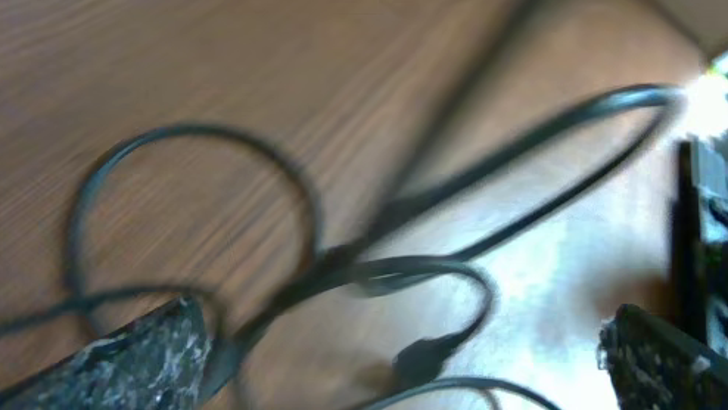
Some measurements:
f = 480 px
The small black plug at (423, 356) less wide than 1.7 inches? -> Yes.
